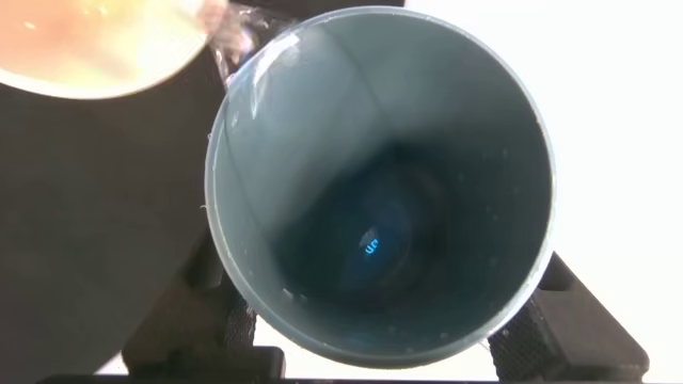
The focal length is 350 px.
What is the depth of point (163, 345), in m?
0.07
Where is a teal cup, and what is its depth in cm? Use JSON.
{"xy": [409, 91], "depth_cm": 9.8}
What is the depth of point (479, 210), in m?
0.10
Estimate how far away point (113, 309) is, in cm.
24.9
